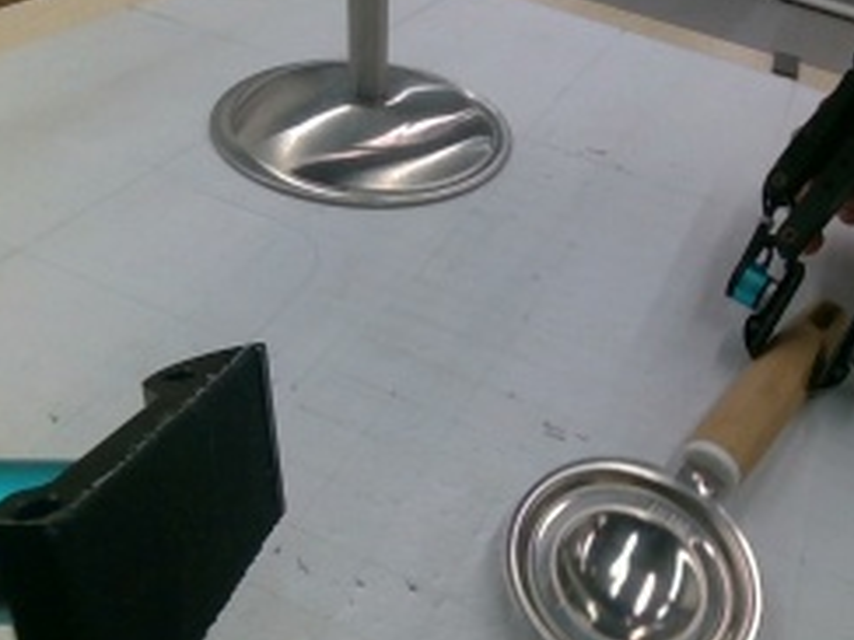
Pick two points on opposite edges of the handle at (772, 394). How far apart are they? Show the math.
Physical size ≈ 2.2 cm
Edge pixels: (745, 372), (794, 411)
Apparent size = √((794 - 745)² + (411 - 372)²) = 63 px
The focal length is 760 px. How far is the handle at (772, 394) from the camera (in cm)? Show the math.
Depth = focal length · physical size / apparent size = 760 · 2.2 / 63 = 26.5 cm
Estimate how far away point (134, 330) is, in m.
0.26
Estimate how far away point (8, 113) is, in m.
0.35
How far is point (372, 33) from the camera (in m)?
0.35
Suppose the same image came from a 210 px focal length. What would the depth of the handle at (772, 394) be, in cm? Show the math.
Depth = focal length · physical size / apparent size = 210 · 2.2 / 63 = 7.3 cm
